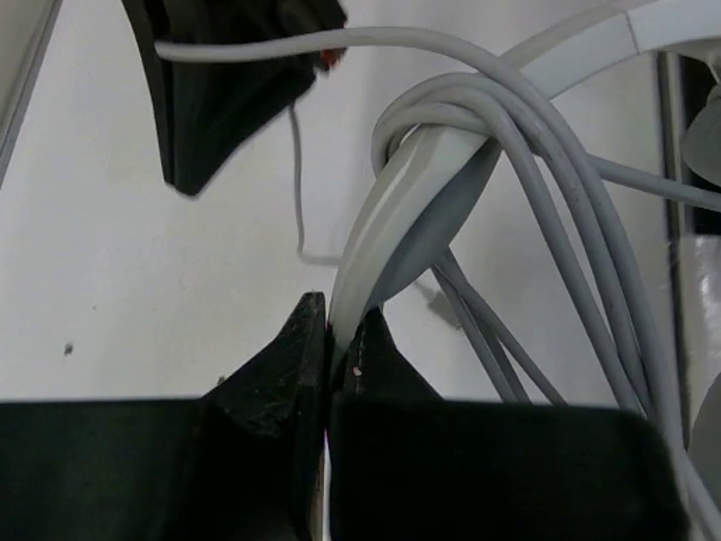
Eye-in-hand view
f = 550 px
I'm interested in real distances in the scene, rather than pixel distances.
Going straight from the point at (658, 387) to the point at (431, 299) covers 38.7 cm.
Of the point at (97, 0) and the point at (431, 299), the lower depth value goes to the point at (431, 299).
The distance from the camera to the point at (658, 387) is 10.3 cm.
The distance from the point at (347, 351) to the point at (638, 366) is 5.6 cm.
Along the camera's viewing axis, the point at (132, 154) is 60.4 cm out.
The z-distance from the camera to the point at (638, 366) is 10.4 cm.
